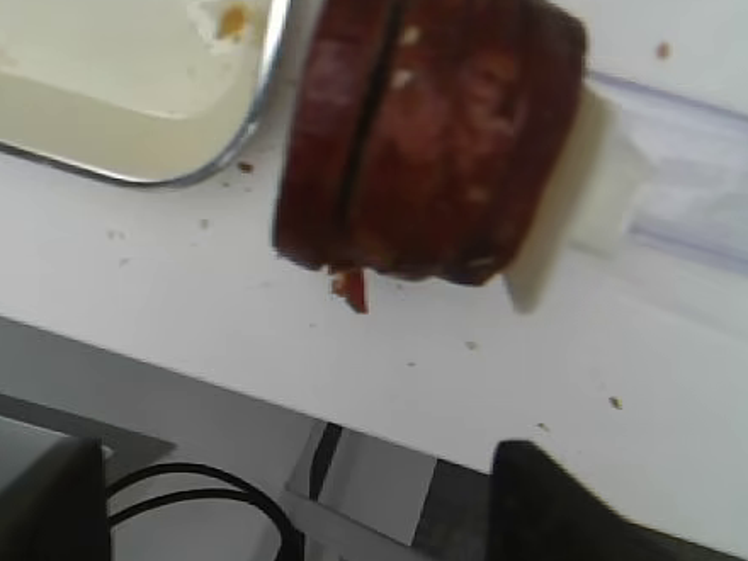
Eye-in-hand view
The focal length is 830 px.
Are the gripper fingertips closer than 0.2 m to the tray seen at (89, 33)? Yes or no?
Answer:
Yes
